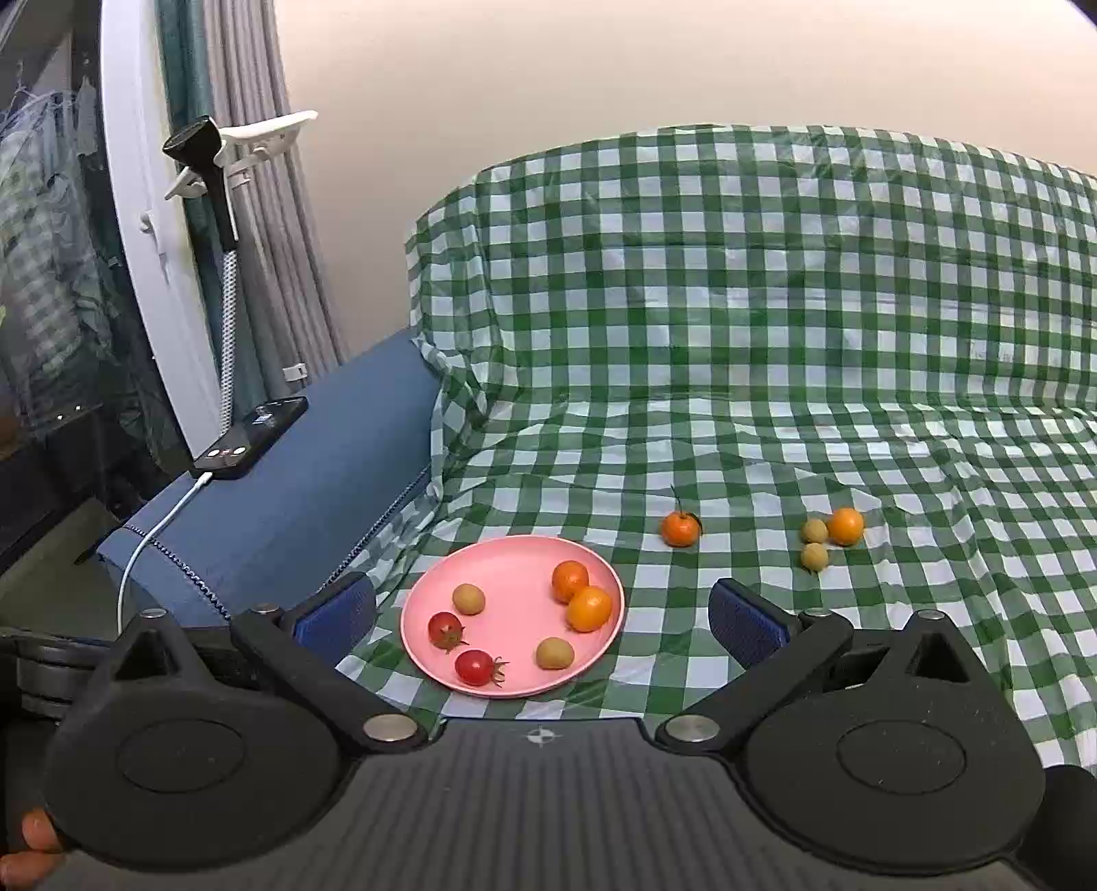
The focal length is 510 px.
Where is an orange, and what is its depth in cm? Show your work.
Position in the image: (588, 611)
Edge pixels: (581, 632), (596, 586)
Apparent size = sqrt((596 - 581)^2 + (632 - 586)^2) = 48 px
Physical size ≈ 4.1 cm
Depth = focal length * physical size / apparent size = 510 * 4.1 / 48 = 43.6 cm
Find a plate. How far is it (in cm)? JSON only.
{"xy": [512, 570], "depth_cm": 50.0}
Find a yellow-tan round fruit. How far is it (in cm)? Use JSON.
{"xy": [554, 654], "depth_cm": 38.5}
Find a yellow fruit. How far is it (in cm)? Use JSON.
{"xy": [813, 533], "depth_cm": 46.4}
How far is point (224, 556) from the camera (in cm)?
36.7
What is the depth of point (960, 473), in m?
0.487
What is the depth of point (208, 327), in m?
0.897
